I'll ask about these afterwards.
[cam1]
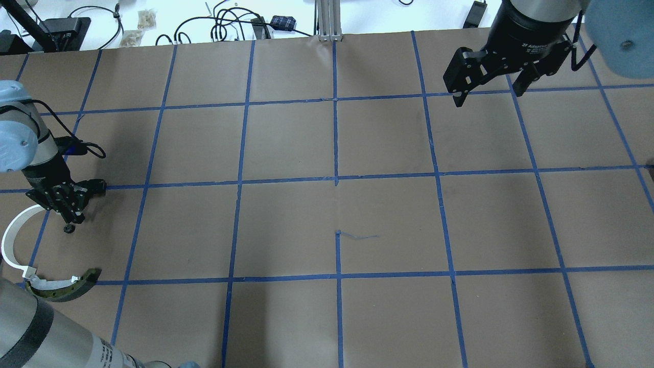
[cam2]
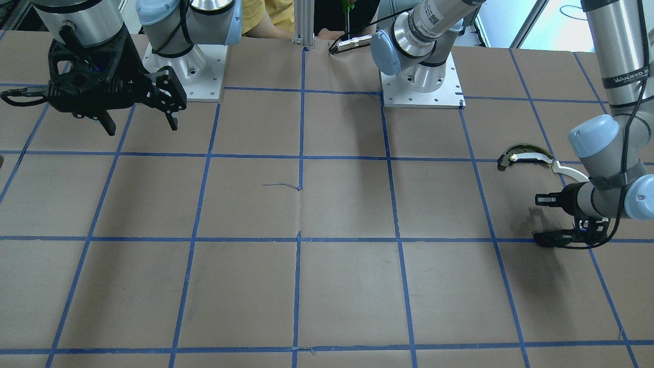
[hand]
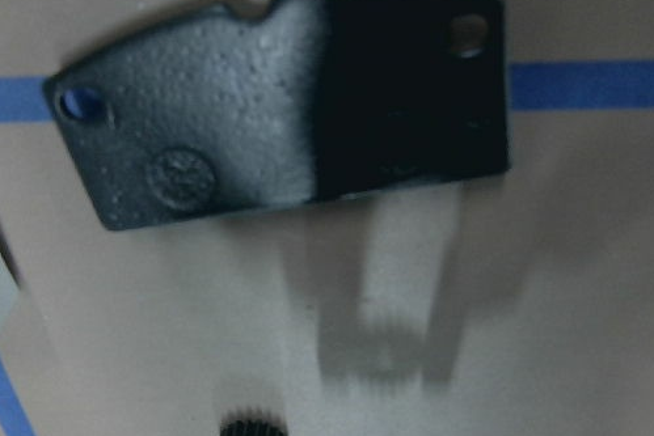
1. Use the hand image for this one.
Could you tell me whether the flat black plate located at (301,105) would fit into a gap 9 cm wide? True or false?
True.
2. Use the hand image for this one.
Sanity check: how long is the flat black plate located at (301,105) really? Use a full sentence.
The longest measurement of the flat black plate located at (301,105) is around 8.8 cm.
